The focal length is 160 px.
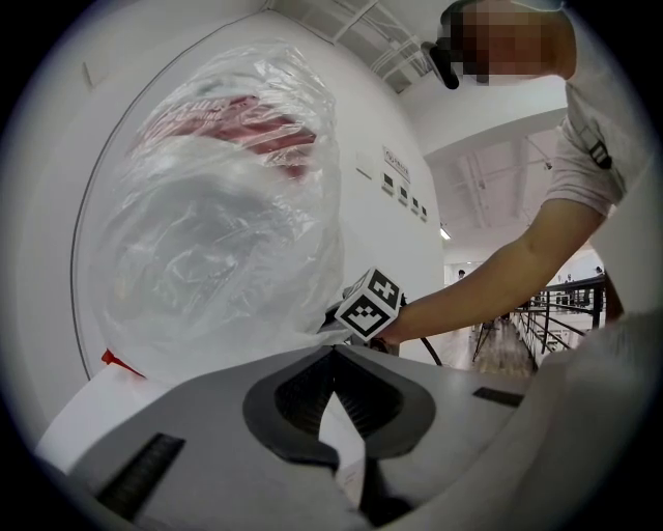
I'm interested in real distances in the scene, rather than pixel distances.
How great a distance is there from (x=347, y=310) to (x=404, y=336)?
107 millimetres

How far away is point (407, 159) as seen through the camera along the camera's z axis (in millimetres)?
890

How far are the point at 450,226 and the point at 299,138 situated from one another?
6419 millimetres

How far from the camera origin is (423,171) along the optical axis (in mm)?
1063

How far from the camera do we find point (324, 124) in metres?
0.142

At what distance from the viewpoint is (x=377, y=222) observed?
22.92 inches

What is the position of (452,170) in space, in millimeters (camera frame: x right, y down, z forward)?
(2489, -1973, 2470)

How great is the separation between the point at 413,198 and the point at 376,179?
0.369m

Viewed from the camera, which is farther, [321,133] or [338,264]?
[338,264]

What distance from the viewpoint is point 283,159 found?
0.108 m

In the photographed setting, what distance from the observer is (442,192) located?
126.04 inches

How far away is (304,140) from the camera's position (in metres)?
0.120

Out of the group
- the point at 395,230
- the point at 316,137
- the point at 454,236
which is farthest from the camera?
the point at 454,236

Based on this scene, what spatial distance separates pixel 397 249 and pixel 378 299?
0.516m

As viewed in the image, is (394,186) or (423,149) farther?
(423,149)

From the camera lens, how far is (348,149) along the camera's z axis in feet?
1.741

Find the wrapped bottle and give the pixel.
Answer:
[218, 228]

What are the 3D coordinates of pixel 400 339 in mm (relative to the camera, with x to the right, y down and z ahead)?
(112, 121, 231)
